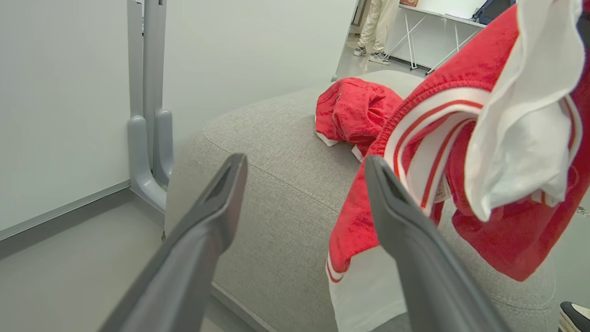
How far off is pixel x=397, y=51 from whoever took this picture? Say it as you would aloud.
Three hundred seventy-two centimetres.
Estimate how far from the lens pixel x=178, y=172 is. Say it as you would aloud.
Forty-six centimetres.
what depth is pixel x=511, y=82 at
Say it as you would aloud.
Eleven centimetres.
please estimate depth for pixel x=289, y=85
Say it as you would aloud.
One hundred eleven centimetres.
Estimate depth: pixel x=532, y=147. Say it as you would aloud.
Thirteen centimetres.
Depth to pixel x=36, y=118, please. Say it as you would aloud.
Forty-seven centimetres.
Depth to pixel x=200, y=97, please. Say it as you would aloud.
Seventy-six centimetres.
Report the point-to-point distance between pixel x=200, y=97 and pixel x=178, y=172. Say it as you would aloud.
Thirty-six centimetres.
